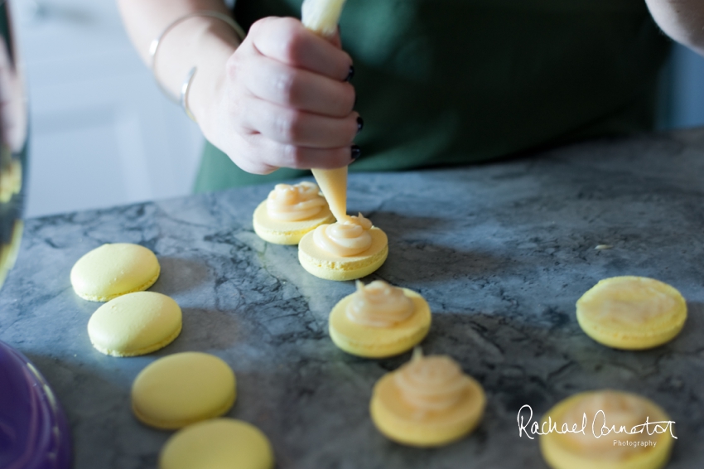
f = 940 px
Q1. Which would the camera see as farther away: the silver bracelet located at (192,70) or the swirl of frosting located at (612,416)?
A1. the silver bracelet

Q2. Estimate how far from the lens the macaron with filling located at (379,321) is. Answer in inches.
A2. ~17.1 inches

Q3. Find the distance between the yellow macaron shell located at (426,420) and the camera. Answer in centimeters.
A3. ~37.9 centimeters

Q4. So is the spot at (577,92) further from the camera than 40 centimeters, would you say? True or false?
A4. true

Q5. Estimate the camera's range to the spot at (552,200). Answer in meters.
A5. ~0.562 meters

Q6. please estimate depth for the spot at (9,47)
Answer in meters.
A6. ~0.349 meters

